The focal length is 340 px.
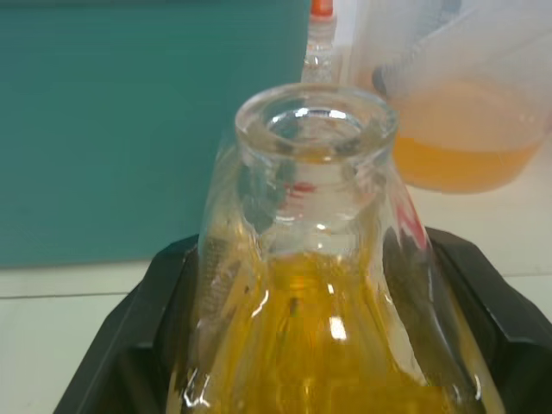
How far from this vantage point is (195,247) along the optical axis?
0.075 metres

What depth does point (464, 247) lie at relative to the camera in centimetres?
7.4

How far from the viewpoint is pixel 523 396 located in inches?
2.46

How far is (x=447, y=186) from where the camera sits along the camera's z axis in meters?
0.274

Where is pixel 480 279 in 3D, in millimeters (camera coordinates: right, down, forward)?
(40, 14, 66)

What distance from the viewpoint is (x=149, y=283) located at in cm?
6.6

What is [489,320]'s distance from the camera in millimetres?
61

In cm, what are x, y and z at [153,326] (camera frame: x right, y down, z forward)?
(-2.1, 2.1, 5.9)

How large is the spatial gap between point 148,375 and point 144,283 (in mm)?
17

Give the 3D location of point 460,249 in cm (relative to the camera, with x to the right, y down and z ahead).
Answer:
(4.0, 0.9, 7.4)

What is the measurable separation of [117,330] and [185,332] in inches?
0.51

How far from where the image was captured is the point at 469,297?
6.5 centimetres

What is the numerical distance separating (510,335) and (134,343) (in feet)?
0.209

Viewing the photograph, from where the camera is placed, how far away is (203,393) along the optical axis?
6.0 cm

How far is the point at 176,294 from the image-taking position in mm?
66
